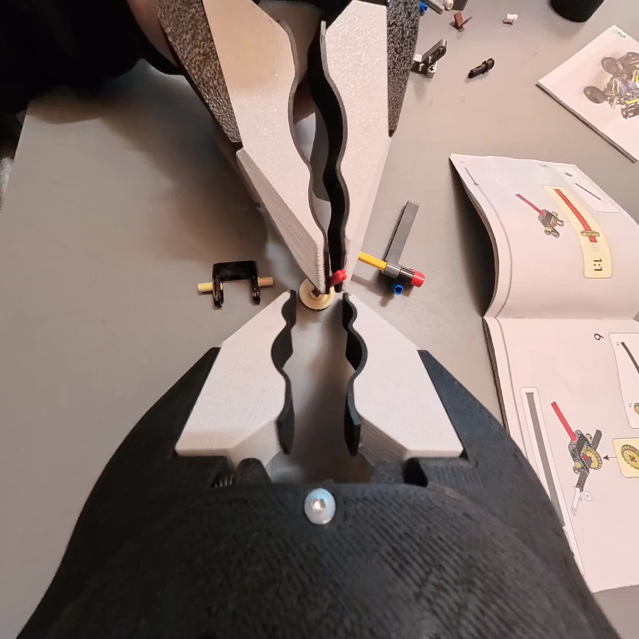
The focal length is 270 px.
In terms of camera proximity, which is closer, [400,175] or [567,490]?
[567,490]

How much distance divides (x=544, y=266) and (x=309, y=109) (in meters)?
0.158

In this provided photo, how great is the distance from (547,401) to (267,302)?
17.0 centimetres

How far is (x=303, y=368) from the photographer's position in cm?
14.5

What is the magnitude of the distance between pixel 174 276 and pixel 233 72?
0.101 meters

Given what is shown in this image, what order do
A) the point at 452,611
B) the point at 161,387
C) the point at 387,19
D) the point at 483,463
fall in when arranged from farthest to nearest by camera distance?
1. the point at 161,387
2. the point at 387,19
3. the point at 483,463
4. the point at 452,611

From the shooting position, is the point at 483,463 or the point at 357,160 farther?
the point at 357,160

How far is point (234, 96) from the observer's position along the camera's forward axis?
0.089m

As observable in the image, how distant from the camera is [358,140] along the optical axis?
0.340ft

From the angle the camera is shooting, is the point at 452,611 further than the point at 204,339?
No

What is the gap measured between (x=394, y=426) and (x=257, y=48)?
0.124 meters

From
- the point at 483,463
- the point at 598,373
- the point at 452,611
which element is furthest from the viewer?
the point at 598,373

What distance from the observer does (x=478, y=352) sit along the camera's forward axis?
15.9 centimetres

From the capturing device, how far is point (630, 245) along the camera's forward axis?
0.164 meters

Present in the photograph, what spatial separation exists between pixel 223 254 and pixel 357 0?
120mm

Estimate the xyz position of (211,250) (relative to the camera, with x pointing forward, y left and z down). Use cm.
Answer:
(15.8, 6.3, -4.1)

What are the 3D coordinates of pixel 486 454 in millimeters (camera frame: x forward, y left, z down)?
(62, -39, 31)

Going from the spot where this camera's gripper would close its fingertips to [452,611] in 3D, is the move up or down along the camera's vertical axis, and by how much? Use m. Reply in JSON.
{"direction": "down", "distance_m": 0.056}

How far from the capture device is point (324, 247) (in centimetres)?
11.2

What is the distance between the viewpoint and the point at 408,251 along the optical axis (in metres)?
0.173

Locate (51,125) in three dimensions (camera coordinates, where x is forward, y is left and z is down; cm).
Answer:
(16.9, 16.9, -12.2)

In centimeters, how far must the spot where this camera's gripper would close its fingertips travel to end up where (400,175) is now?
11.1

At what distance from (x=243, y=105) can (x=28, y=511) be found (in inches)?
7.29

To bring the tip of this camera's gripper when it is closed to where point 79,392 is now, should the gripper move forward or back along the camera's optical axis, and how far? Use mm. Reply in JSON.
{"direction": "back", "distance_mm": 23}

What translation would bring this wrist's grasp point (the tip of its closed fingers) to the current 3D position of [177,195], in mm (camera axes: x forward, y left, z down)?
(13, 88, -62)

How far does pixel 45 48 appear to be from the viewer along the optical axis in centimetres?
15.3

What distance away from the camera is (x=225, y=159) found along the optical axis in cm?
17.6
